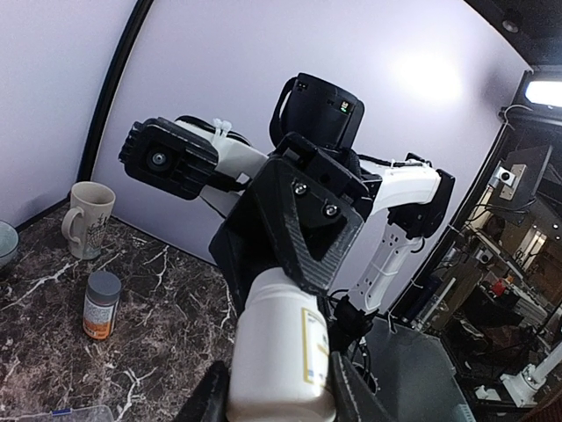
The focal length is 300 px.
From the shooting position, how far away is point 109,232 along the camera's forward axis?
652mm

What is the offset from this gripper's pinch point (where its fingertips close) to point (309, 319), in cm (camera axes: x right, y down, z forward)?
(1.0, -1.8, 0.4)

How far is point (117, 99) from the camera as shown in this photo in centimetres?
67.9

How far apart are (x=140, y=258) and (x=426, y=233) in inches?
23.19

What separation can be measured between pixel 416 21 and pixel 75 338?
969 millimetres

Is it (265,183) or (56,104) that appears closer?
(265,183)

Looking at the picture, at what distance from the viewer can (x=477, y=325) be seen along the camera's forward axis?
2.73 m

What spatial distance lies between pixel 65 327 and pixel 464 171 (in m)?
0.98

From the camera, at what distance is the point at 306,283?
111 mm

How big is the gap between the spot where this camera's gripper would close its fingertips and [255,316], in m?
0.02

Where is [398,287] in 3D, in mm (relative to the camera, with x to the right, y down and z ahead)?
(384, 232, 852)

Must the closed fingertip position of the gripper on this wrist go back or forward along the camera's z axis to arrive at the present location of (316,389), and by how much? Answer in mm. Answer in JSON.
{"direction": "back", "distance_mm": 21}

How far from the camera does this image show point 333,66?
642mm

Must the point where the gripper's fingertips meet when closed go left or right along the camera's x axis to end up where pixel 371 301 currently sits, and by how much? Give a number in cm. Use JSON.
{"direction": "right", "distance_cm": 19.2}

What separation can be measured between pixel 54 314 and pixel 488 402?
1134 millimetres

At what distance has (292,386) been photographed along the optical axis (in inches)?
2.77

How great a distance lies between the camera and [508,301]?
2.90 m

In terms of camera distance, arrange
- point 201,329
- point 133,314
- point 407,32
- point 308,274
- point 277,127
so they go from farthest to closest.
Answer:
1. point 407,32
2. point 201,329
3. point 133,314
4. point 277,127
5. point 308,274

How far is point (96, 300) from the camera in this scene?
363mm

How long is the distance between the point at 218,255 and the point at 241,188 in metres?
0.05

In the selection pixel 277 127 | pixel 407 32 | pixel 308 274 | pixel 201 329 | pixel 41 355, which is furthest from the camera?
pixel 407 32

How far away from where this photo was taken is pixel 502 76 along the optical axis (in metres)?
0.61

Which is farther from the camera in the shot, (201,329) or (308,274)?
(201,329)

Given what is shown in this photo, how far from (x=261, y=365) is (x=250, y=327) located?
0.02 metres

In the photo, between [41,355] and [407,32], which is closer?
[41,355]

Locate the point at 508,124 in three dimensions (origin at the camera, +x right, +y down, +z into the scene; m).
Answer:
(0.667, -0.248, 0.646)

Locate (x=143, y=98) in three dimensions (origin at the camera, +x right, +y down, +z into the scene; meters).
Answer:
(-0.327, -0.286, 0.677)
